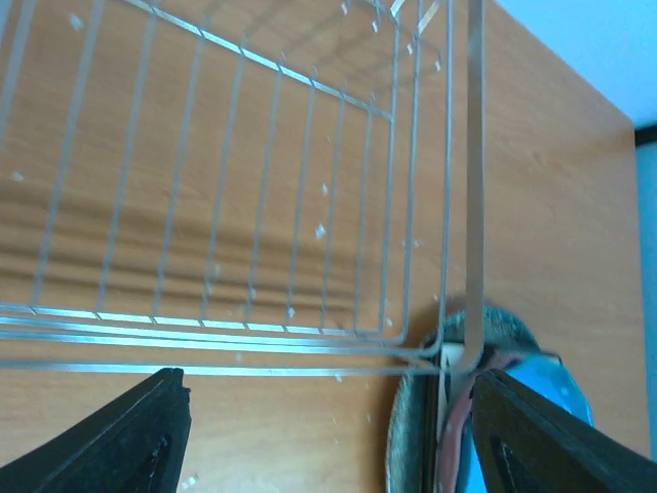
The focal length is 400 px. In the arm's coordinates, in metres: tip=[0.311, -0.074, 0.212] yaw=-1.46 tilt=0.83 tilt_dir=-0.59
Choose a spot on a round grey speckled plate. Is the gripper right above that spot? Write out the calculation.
Round grey speckled plate: at (505, 331)
Where the gripper would land: (152, 345)
Gap right in the image ≈ 0.368 m
Gap up in the image ≈ 0.002 m
Image right, in the arm's axes = (cos(yaw), sin(yaw)) = (cos(-1.46), sin(-1.46)) = (0.111, -0.994)
Image up, in the arm's axes = (-sin(yaw), cos(yaw)) = (0.994, 0.111)
Move = gap right × image right + gap up × image up = 0.368 × (0.111, -0.994) + 0.002 × (0.994, 0.111) = (0.043, -0.366) m
New position = tip + move = (0.311, -0.074) + (0.043, -0.366) = (0.354, -0.440) m
Distance to move = √(0.043² + (-0.366)²) = 0.369 m
Lined up (within 0.02 m)? 0.369 ≥ 0.02, so no
